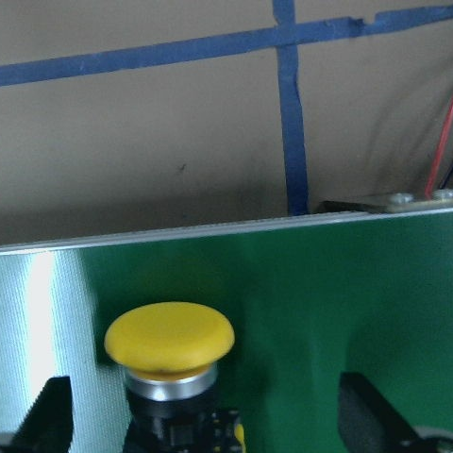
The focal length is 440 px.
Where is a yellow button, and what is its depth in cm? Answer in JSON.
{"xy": [160, 340], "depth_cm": 13.7}
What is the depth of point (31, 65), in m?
0.224
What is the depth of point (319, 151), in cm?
21.6
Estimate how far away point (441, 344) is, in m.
0.151
